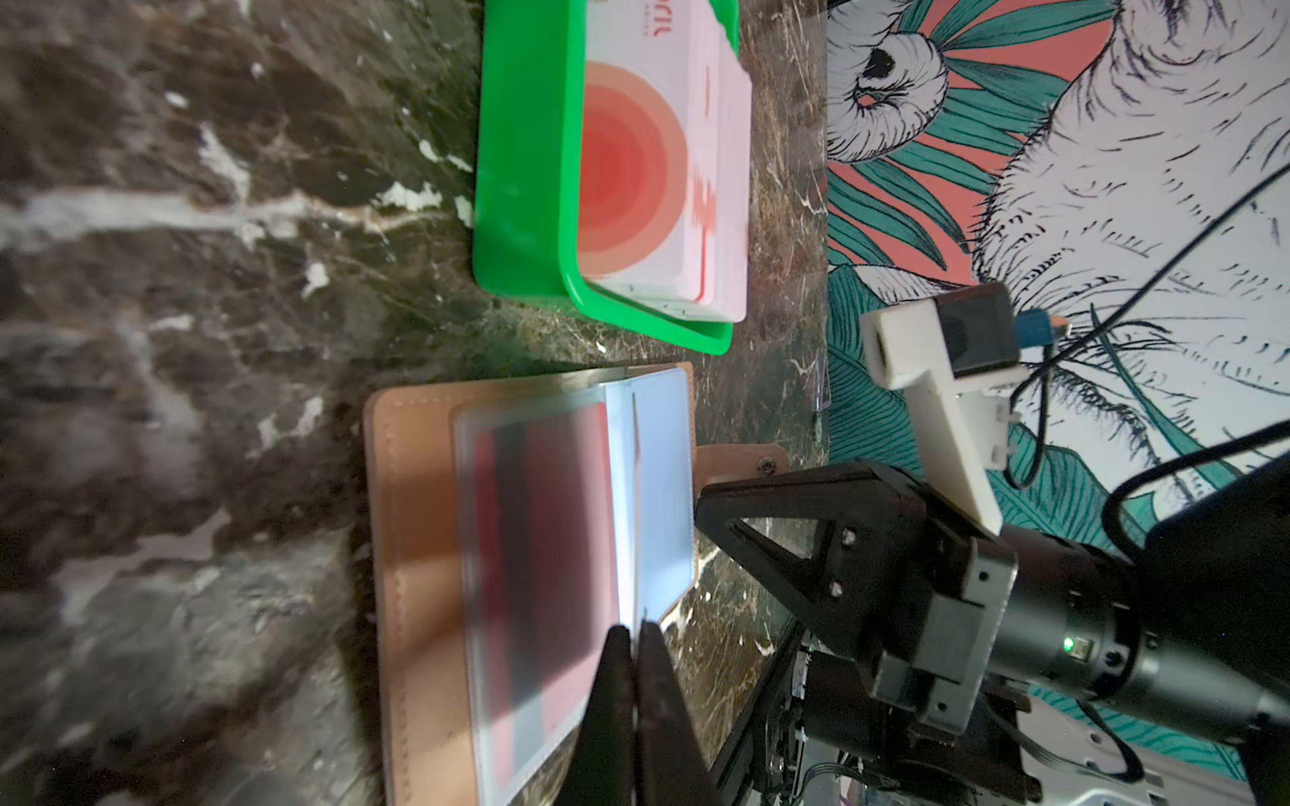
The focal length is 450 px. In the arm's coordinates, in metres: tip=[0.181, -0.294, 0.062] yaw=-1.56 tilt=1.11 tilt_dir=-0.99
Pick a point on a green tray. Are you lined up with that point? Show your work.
Green tray: at (535, 31)
Where the gripper would land if lowered straight down: (512, 611)
Error right in the image ≈ -0.010 m (as if seen from straight overhead; perspective puts the point's pixel right of the landing spot)
Error up in the image ≈ 0.125 m
Image right, in the arm's axes = (cos(yaw), sin(yaw)) = (cos(-1.56), sin(-1.56)) = (0.011, -1.000)
Image up, in the arm's axes = (-sin(yaw), cos(yaw)) = (1.000, 0.011)
Move = error right × image right + error up × image up = -0.010 × (0.011, -1.000) + 0.125 × (1.000, 0.011) = (0.125, 0.011) m
Target = tip + move = (0.181, -0.294) + (0.125, 0.011) = (0.306, -0.283) m
Distance to move = √(0.125² + 0.011²) = 0.125 m
Lined up (within 0.02 m)? 0.125 ≥ 0.02, so no
